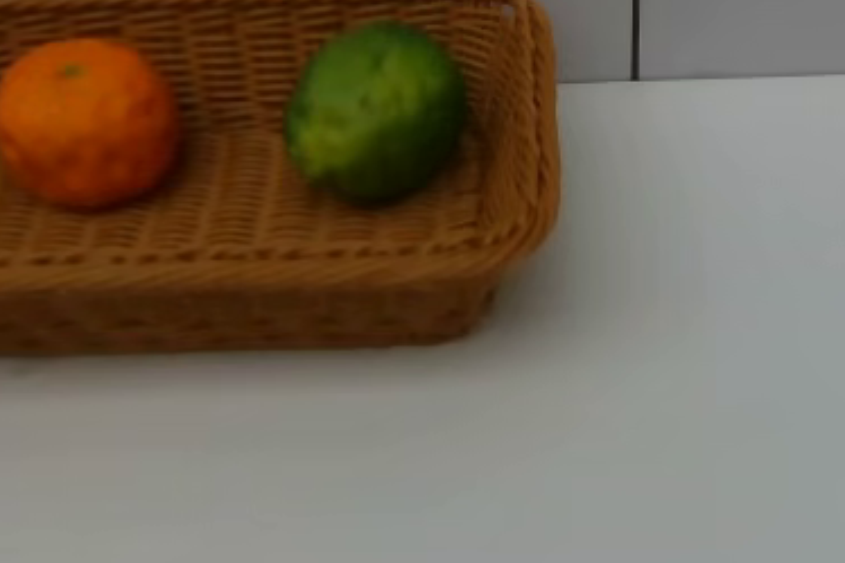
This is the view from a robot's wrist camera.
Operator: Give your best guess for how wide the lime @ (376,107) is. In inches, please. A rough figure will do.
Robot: approx. 3 in
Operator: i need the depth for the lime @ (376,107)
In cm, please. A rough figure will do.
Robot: approx. 56 cm
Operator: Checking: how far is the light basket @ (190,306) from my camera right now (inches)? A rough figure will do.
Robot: approx. 20 in
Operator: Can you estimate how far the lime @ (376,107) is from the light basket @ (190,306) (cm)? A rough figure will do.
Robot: approx. 12 cm
